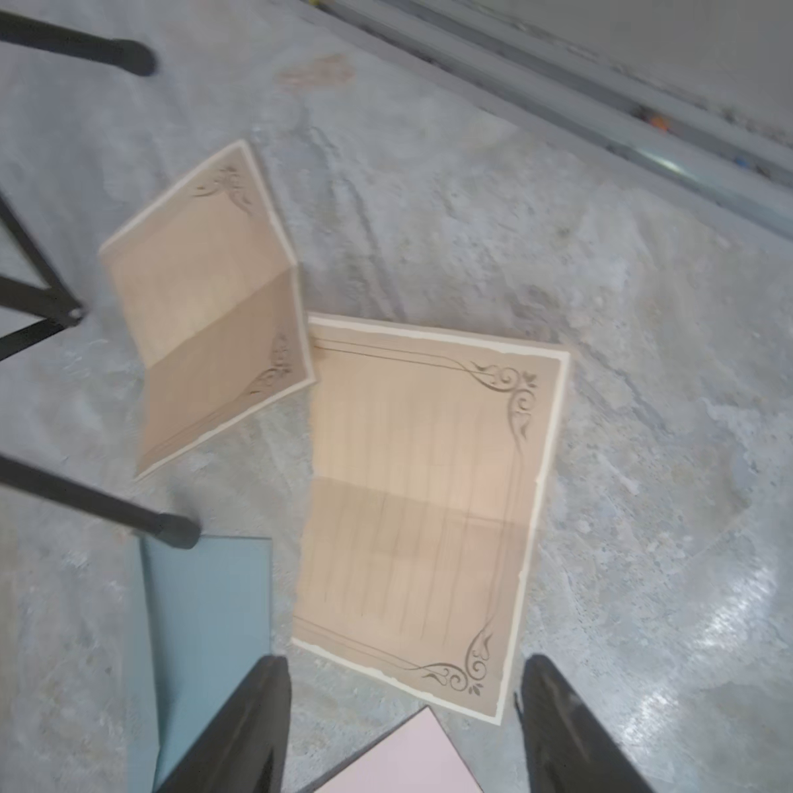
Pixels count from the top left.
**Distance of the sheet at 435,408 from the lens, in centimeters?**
24.9

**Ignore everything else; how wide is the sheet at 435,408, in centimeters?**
12.9

